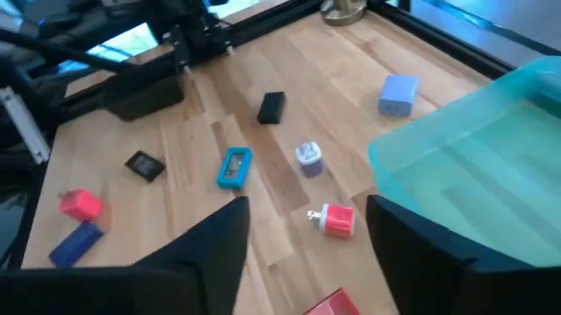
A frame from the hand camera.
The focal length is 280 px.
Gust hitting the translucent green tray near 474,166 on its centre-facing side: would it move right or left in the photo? right
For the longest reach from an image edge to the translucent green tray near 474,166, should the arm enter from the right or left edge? left
